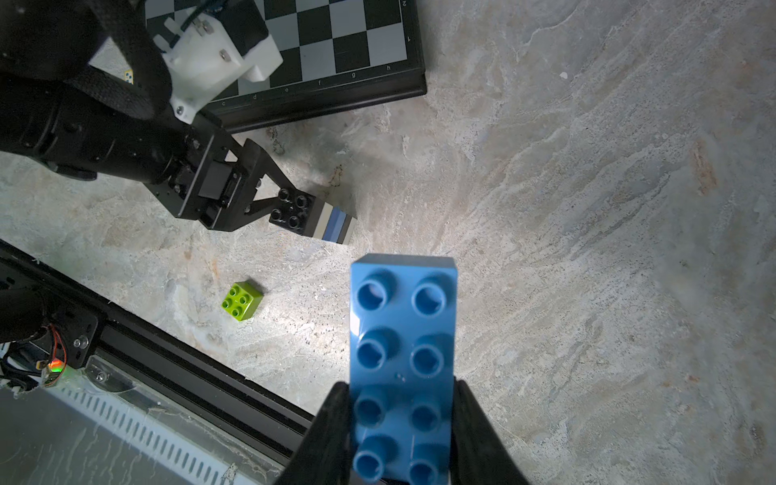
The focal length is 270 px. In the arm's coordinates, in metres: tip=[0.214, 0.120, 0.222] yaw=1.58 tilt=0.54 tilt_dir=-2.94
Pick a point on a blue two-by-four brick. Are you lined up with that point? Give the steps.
Blue two-by-four brick: pixel (403, 336)
Spot straight below the gripper: (397, 394)
Offset right in the image ≈ 0.004 m
Offset up in the image ≈ 0.024 m
Image right, in the arm's axes = (cos(yaw), sin(yaw)) = (cos(1.58), sin(1.58)) = (-0.009, 1.000)
Image up, in the arm's axes = (-sin(yaw), cos(yaw)) = (-1.000, -0.009)
Move = offset right × image right + offset up × image up = 0.004 × (-0.009, 1.000) + 0.024 × (-1.000, -0.009) = (-0.024, 0.004) m
Target = tip + move = (0.214, 0.120) + (-0.024, 0.004) = (0.190, 0.124) m
Distance to move = √((-0.024)² + 0.004²) = 0.024 m
Lined up (within 0.02 m)? 0.024 ≥ 0.02, so no
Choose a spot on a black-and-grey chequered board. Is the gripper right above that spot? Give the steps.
Black-and-grey chequered board: pixel (336, 37)
Spot straight below the gripper: (397, 394)
Offset right in the image ≈ -0.092 m
Offset up in the image ≈ 0.272 m
Image right, in the arm's axes = (cos(yaw), sin(yaw)) = (cos(1.58), sin(1.58)) = (-0.009, 1.000)
Image up, in the arm's axes = (-sin(yaw), cos(yaw)) = (-1.000, -0.009)
Move = offset right × image right + offset up × image up = -0.092 × (-0.009, 1.000) + 0.272 × (-1.000, -0.009) = (-0.271, -0.094) m
Target = tip + move = (0.214, 0.120) + (-0.271, -0.094) = (-0.057, 0.026) m
Distance to move = √((-0.271)² + (-0.094)²) = 0.287 m
Lined up (within 0.02 m)? 0.287 ≥ 0.02, so no
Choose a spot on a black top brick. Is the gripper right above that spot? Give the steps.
Black top brick: pixel (294, 207)
Spot straight below the gripper: (397, 394)
Offset right in the image ≈ -0.122 m
Offset up in the image ≈ 0.091 m
Image right, in the arm's axes = (cos(yaw), sin(yaw)) = (cos(1.58), sin(1.58)) = (-0.009, 1.000)
Image up, in the arm's axes = (-sin(yaw), cos(yaw)) = (-1.000, -0.009)
Move = offset right × image right + offset up × image up = -0.122 × (-0.009, 1.000) + 0.091 × (-1.000, -0.009) = (-0.090, -0.123) m
Target = tip + move = (0.214, 0.120) + (-0.090, -0.123) = (0.124, -0.003) m
Distance to move = √((-0.090)² + (-0.123)²) = 0.152 m
Lined up (within 0.02 m)? 0.152 ≥ 0.02, so no
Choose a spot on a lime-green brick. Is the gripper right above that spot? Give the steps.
Lime-green brick: pixel (243, 301)
Spot straight below the gripper: (397, 394)
Offset right in the image ≈ -0.206 m
Offset up in the image ≈ -0.005 m (measured in the arm's xy plane; from this camera angle, the point appears above the landing spot)
Image right, in the arm's axes = (cos(yaw), sin(yaw)) = (cos(1.58), sin(1.58)) = (-0.009, 1.000)
Image up, in the arm's axes = (-sin(yaw), cos(yaw)) = (-1.000, -0.009)
Move = offset right × image right + offset up × image up = -0.206 × (-0.009, 1.000) + (-0.005) × (-1.000, -0.009) = (0.007, -0.206) m
Target = tip + move = (0.214, 0.120) + (0.007, -0.206) = (0.221, -0.086) m
Distance to move = √(0.007² + (-0.206)²) = 0.206 m
Lined up (within 0.02 m)? 0.206 ≥ 0.02, so no
